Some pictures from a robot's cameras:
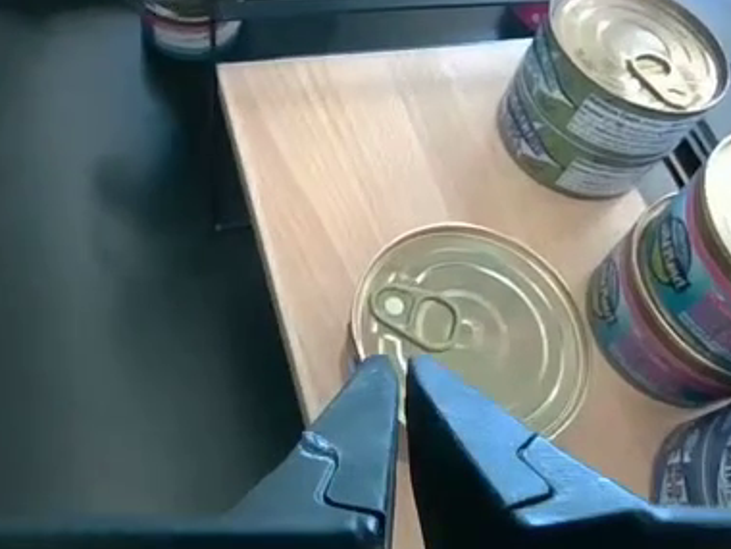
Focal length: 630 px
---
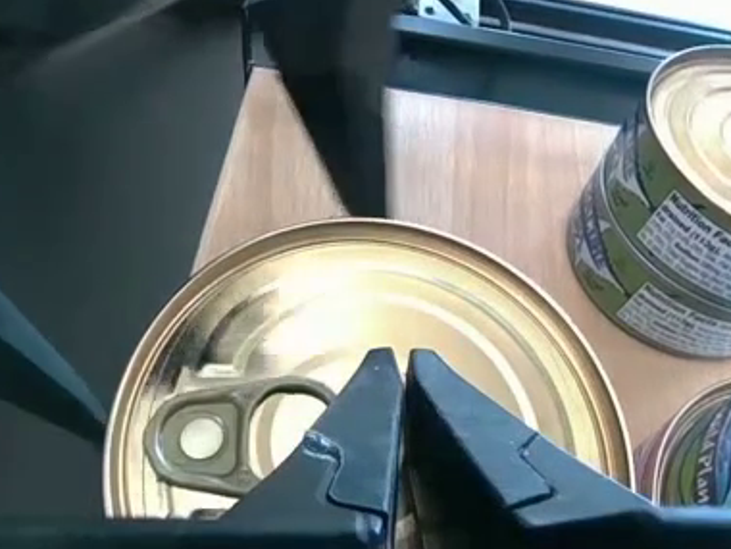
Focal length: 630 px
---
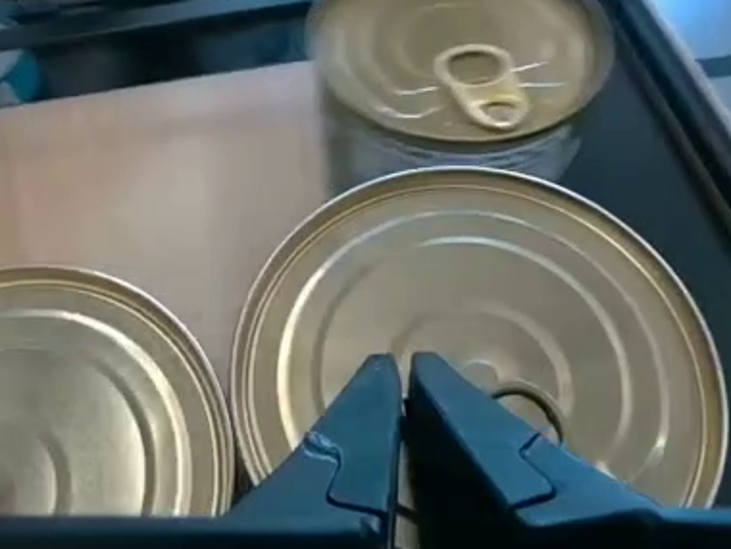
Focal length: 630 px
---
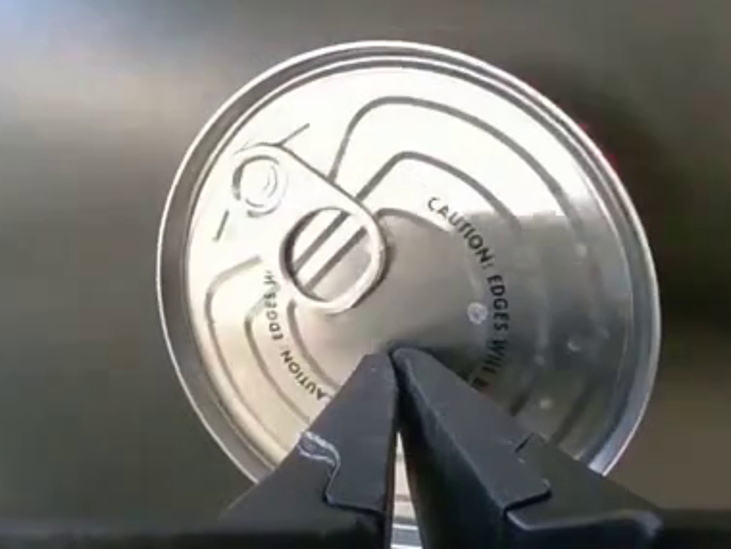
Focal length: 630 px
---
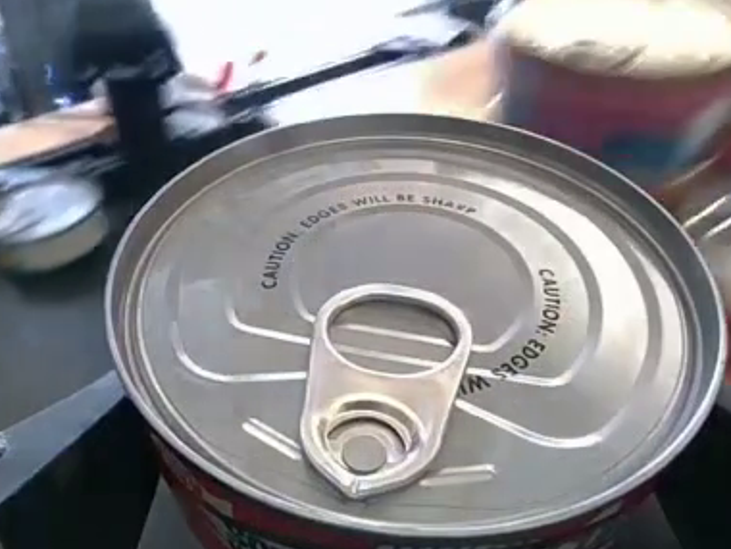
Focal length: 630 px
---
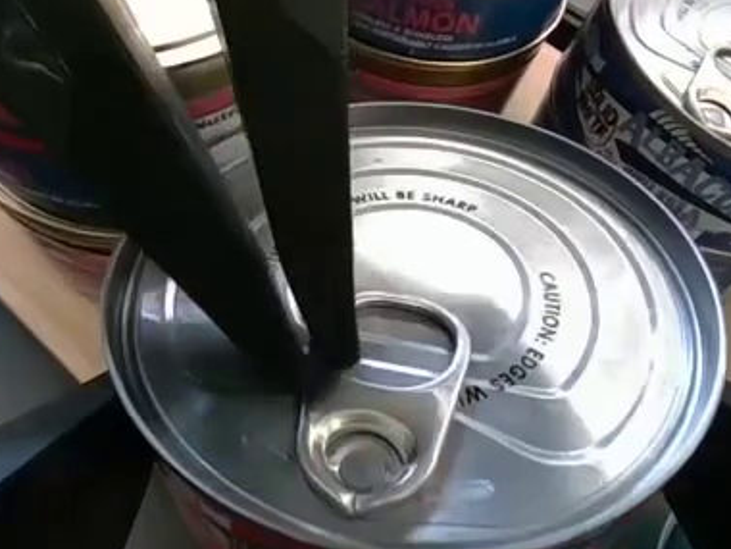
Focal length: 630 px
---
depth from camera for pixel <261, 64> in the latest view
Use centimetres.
6.1 centimeters
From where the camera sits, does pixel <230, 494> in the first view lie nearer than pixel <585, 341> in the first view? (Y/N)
N
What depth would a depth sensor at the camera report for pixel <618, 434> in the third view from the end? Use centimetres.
9.5 centimeters
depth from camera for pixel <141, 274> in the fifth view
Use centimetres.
9.3 centimeters
